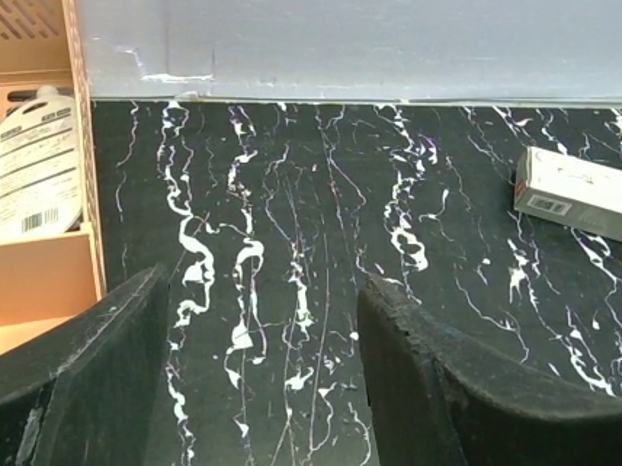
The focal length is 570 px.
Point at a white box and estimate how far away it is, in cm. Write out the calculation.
Location: (576, 193)
Edge pixels: (581, 228), (600, 166)
Apparent span = √((600 − 581)² + (228 − 166)²) = 65 px
True span ≈ 5.8 cm
Depth = focal length × true span / apparent span = 570 × 5.8 / 65 = 50.9 cm
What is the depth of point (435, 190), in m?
0.50
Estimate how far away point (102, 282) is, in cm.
35.0
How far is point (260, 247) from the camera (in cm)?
44.3
